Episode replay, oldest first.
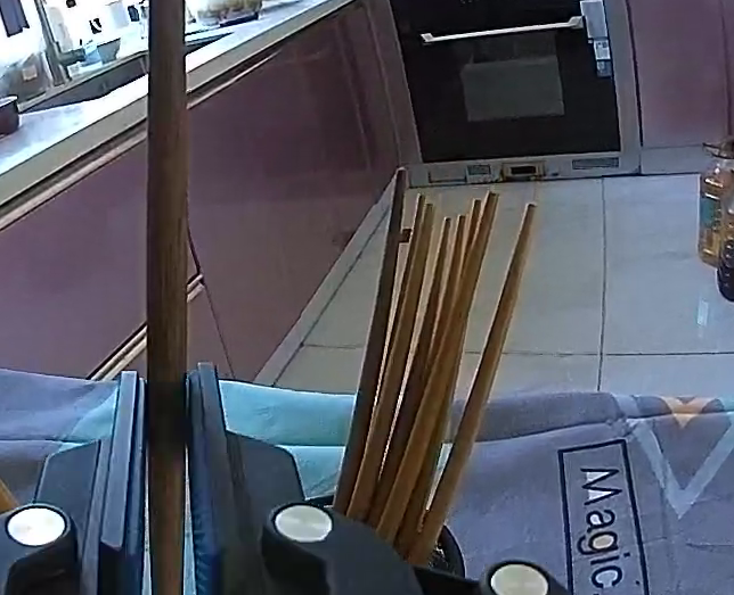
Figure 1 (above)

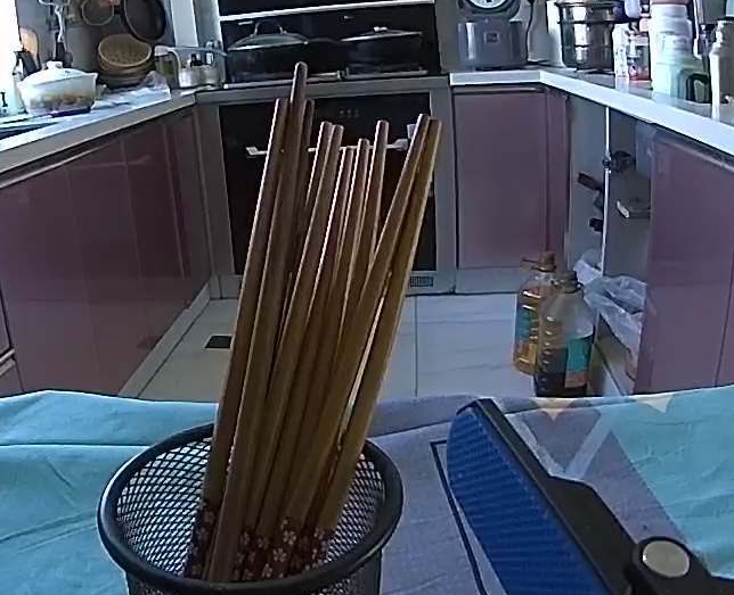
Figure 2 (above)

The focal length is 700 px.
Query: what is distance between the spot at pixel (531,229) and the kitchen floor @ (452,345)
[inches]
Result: 22.5
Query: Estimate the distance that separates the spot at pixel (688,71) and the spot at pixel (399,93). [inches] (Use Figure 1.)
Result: 41.9
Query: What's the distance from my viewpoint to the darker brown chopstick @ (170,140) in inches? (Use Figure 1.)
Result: 4.1
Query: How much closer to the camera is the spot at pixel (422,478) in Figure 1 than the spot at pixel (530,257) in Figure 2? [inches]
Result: 90.5
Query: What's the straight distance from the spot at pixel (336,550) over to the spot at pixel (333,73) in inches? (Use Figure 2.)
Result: 93.0
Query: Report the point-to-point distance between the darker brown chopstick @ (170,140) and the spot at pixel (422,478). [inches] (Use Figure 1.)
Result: 6.5
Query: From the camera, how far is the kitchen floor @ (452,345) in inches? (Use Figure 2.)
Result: 87.5
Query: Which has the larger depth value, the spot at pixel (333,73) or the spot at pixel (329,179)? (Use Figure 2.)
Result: spot at pixel (333,73)
